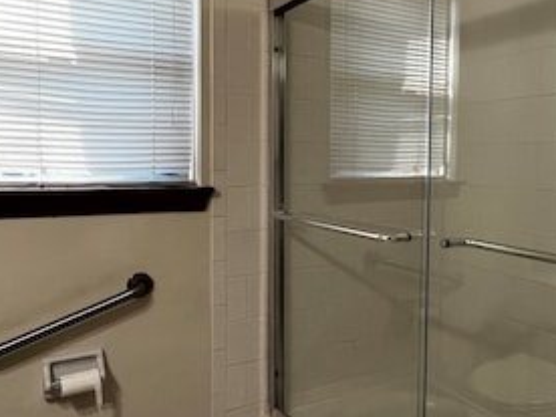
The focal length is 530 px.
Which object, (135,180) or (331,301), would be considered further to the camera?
(331,301)

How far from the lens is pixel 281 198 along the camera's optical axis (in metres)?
1.83

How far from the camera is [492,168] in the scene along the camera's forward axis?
1786mm

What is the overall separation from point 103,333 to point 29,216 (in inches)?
15.7

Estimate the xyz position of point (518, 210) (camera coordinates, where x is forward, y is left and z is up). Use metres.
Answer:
(1.73, -0.81, 0.00)

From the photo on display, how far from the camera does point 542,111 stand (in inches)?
66.0

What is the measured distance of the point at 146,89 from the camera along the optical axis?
62.6 inches

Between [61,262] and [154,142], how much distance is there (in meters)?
0.43

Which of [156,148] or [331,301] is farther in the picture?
[331,301]

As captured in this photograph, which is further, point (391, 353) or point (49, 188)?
point (391, 353)

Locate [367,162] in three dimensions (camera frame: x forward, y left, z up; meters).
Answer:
(1.86, -0.32, 0.17)

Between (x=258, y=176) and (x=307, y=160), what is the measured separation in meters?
0.19

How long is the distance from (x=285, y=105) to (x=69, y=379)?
1.05 meters

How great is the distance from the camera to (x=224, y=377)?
179 centimetres

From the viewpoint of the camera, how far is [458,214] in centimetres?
180

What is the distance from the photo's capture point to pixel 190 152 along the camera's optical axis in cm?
168

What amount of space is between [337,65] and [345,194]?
17.7 inches

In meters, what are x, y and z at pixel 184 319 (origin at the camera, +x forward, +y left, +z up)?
(1.71, 0.29, -0.35)

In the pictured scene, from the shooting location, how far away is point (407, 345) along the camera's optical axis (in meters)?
1.80

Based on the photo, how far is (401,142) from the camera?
178cm

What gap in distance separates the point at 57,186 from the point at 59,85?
275 mm
